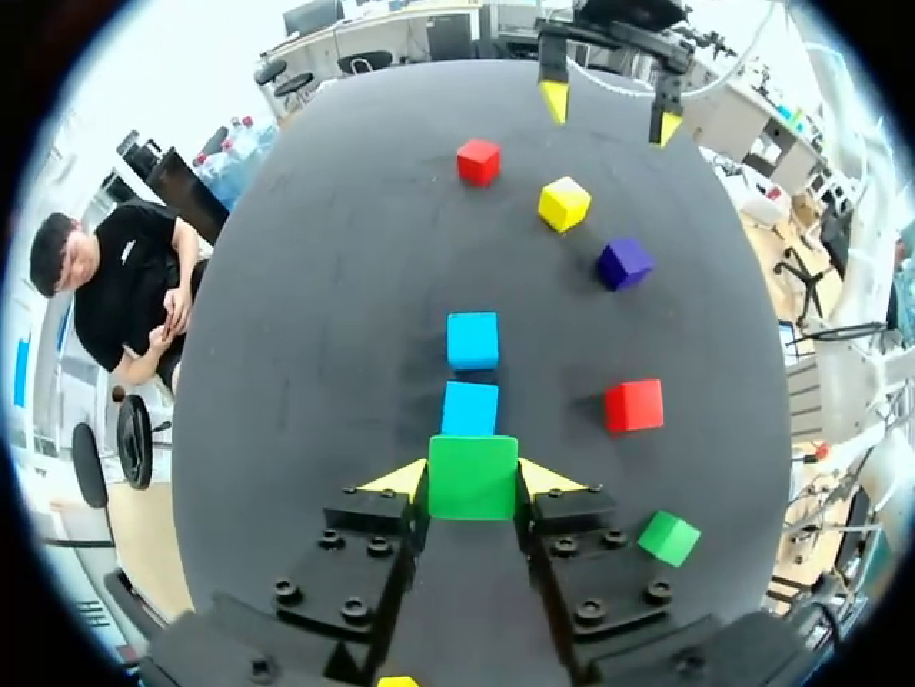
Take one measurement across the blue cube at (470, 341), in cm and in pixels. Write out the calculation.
Real span ≈ 3.1 cm
Endpoints: (448, 341), (498, 341)
Span in the image = 498 − 448 = 50 px
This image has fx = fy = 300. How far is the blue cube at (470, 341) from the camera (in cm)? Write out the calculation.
Distance = focal length × real span / span in the image = 300 × 3.1 / 50 = 18.6 cm
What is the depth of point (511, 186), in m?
0.259
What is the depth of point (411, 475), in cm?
9.1
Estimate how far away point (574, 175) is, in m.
0.263
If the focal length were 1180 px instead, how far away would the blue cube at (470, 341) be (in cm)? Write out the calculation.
Distance = focal length × real span / span in the image = 1180 × 3.1 / 50 = 73.2 cm
